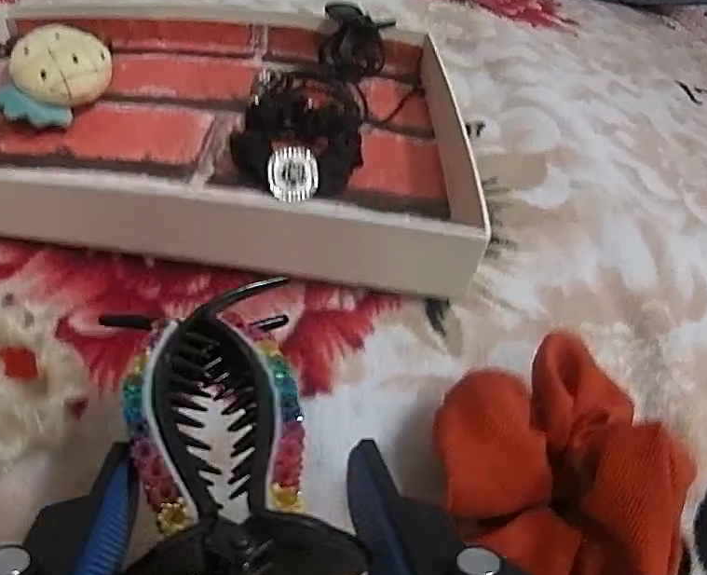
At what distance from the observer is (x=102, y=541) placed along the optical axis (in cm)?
8.0

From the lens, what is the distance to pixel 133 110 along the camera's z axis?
0.986 feet

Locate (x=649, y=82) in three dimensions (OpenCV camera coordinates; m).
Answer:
(0.298, -0.196, 0.483)

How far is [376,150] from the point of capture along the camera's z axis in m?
0.304

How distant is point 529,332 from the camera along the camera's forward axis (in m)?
0.227

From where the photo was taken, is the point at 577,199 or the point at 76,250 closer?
the point at 76,250

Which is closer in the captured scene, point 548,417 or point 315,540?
point 315,540

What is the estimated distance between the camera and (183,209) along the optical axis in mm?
199

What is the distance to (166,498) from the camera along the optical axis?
0.093 metres

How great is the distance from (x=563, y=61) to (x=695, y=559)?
0.424 metres

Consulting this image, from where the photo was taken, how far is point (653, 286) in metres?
0.255

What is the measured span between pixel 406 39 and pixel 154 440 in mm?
359

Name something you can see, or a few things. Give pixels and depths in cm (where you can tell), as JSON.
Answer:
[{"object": "shallow white tray", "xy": [144, 212], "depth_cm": 20.1}, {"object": "clear charm", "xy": [293, 175]}, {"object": "orange scrunchie", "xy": [564, 472], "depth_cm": 13.9}]

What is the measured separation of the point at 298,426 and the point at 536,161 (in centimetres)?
26.1

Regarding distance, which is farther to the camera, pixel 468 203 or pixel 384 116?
pixel 384 116

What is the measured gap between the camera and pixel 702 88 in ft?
1.732

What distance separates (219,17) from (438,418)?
13.19 inches

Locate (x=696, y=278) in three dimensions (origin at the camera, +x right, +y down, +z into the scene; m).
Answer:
(0.184, -0.006, 0.266)
